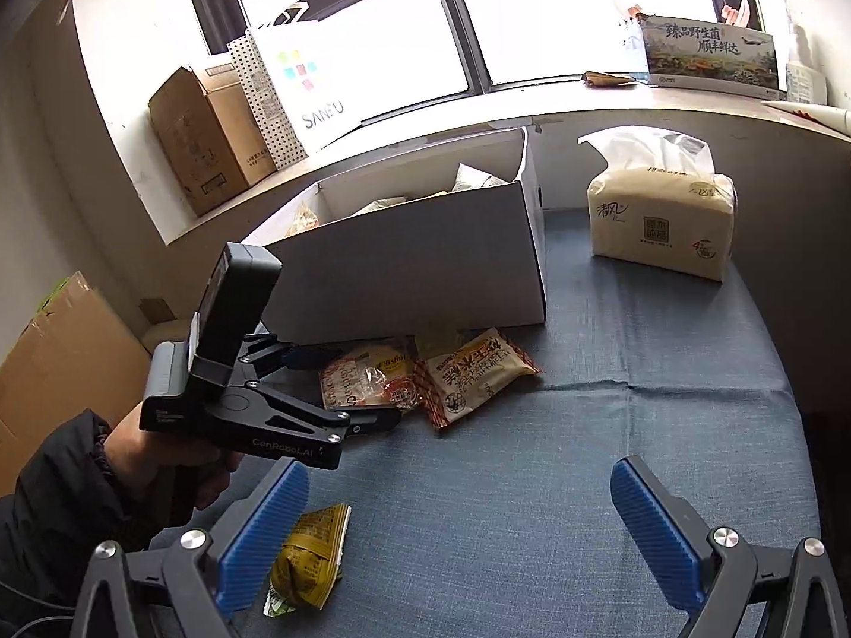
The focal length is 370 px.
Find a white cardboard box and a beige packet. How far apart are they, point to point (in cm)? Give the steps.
White cardboard box: pixel (461, 260), depth ≈ 26.0 cm
Beige packet: pixel (454, 383), depth ≈ 24.7 cm
Gap across the image ≈ 8.9 cm
Depth gap = 26.0 - 24.7 = 1.3 cm
Distance = √(gap across the image² + depth gap²) = √(8.9² + 1.3²) = 9.0 cm
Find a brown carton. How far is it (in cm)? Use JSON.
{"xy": [203, 123], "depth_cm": 57.2}
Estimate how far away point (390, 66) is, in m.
0.80
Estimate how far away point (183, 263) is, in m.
0.73
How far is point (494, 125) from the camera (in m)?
0.39
